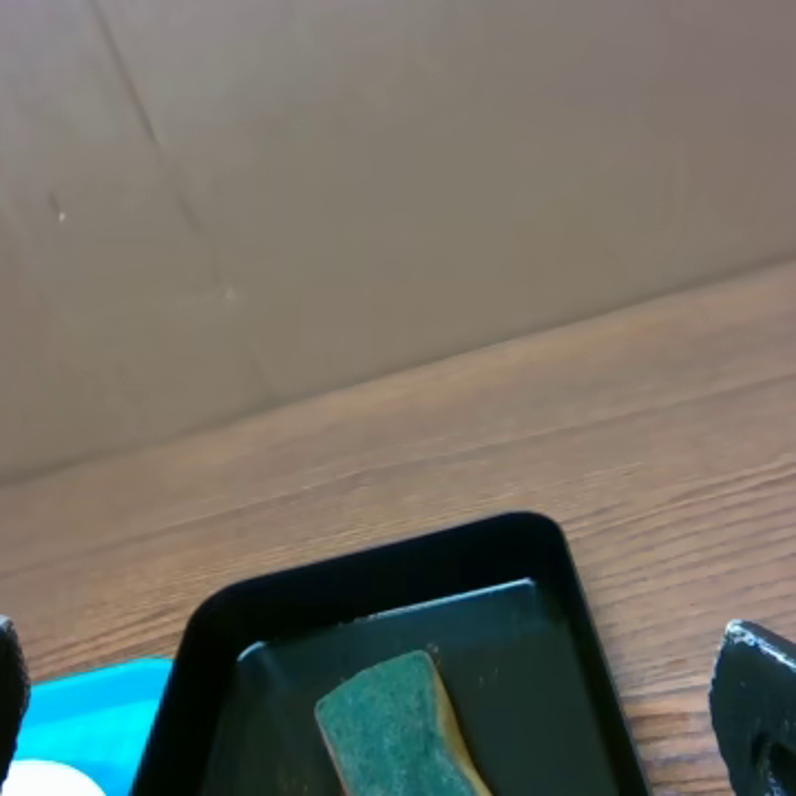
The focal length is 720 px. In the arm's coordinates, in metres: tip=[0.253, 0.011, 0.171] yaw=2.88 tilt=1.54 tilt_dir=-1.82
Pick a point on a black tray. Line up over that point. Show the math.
Black tray: at (467, 593)
Going straight down, the gripper lands: below the picture
Offset right in the picture ≈ -0.010 m
Offset up in the picture ≈ 0.207 m
Picture right, in the arm's axes = (cos(yaw), sin(yaw)) = (cos(2.88), sin(2.88)) = (-0.966, 0.259)
Picture up, in the arm's axes = (-sin(yaw), cos(yaw)) = (-0.259, -0.966)
Move = offset right · picture right + offset up · picture up = -0.010 · (-0.966, 0.259) + 0.207 · (-0.259, -0.966) = (-0.044, -0.203) m
New position = tip + move = (0.253, 0.011) + (-0.044, -0.203) = (0.209, -0.192) m
Length of the move = √((-0.044)² + (-0.203)²) = 0.208 m
Already lined up (within 0.02 m)? 0.208 ≥ 0.02, so no
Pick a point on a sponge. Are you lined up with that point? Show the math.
Sponge: at (388, 726)
Going straight down, the gripper lands: below the picture
Offset right in the picture ≈ -0.043 m
Offset up in the picture ≈ 0.116 m
Picture right, in the arm's axes = (cos(yaw), sin(yaw)) = (cos(2.88), sin(2.88)) = (-0.966, 0.259)
Picture up, in the arm's axes = (-sin(yaw), cos(yaw)) = (-0.259, -0.966)
Move = offset right · picture right + offset up · picture up = -0.043 · (-0.966, 0.259) + 0.116 · (-0.259, -0.966) = (0.011, -0.123) m
New position = tip + move = (0.253, 0.011) + (0.011, -0.123) = (0.264, -0.112) m
Length of the move = √(0.011² + (-0.123)²) = 0.123 m
Lined up (within 0.02 m)? 0.123 ≥ 0.02, so no
